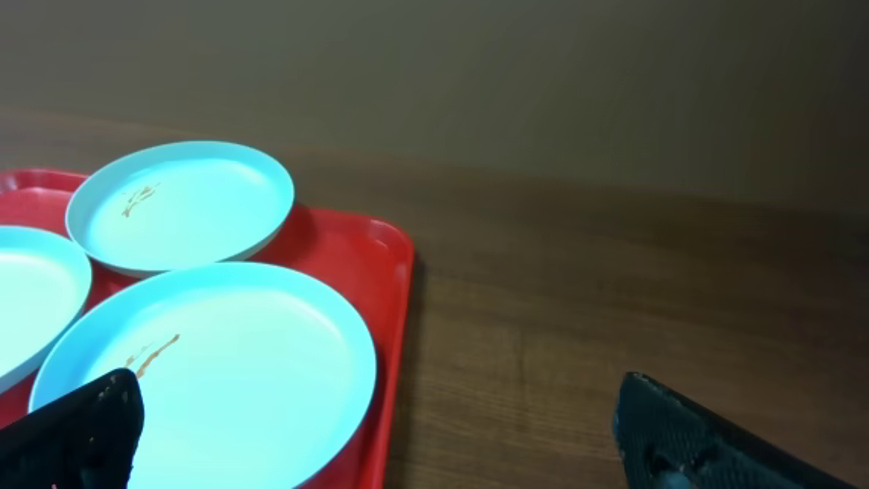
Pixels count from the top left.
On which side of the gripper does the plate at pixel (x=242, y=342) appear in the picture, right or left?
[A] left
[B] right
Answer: [A]
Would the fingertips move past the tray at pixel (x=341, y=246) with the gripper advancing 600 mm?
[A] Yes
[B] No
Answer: [A]
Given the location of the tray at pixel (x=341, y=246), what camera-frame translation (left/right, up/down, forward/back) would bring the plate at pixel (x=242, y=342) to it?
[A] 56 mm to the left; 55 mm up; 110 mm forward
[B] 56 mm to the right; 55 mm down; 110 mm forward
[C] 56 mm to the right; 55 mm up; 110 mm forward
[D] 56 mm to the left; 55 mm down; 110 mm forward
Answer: [C]
